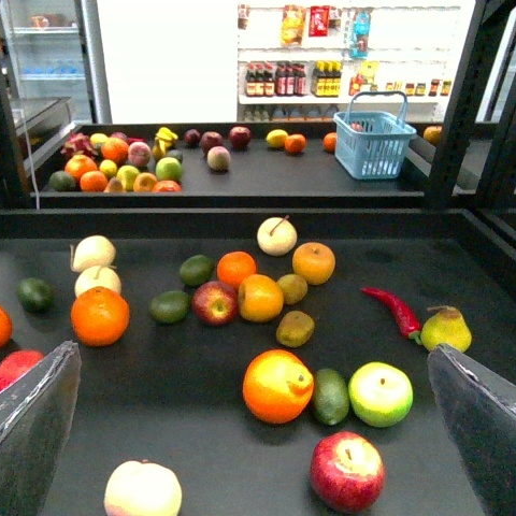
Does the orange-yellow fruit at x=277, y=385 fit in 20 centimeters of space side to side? yes
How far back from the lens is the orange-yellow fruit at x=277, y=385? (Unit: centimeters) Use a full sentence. The estimated depth of the orange-yellow fruit at x=277, y=385 from the camera is 55.3 centimeters.
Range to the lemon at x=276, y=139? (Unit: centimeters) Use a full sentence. The lemon at x=276, y=139 sits 168.5 centimeters from the camera.
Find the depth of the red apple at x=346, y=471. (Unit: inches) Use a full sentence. Measured from the camera, the red apple at x=346, y=471 is 18.3 inches away.
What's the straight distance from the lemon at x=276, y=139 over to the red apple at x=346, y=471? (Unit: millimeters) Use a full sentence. As the crow flies, the lemon at x=276, y=139 to the red apple at x=346, y=471 is 1418 millimeters.
